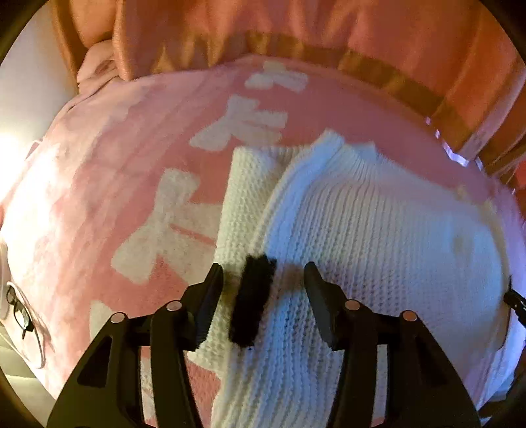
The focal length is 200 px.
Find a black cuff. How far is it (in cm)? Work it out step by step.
Position in the image: (251, 300)
Endpoints: (235, 296), (266, 304)
Size in the image = √((266 - 235)² + (304 - 296)²) = 32 px
Real size ≈ 1.7 cm
Distance = focal length × real size / size in the image = 200 × 1.7 / 32 = 10.6 cm
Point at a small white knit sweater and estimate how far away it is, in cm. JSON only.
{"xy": [362, 230], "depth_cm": 13.8}
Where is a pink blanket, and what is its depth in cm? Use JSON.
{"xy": [99, 198], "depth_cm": 16.7}
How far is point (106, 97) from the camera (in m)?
0.24
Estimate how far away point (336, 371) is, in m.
0.09
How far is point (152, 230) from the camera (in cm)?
16.0
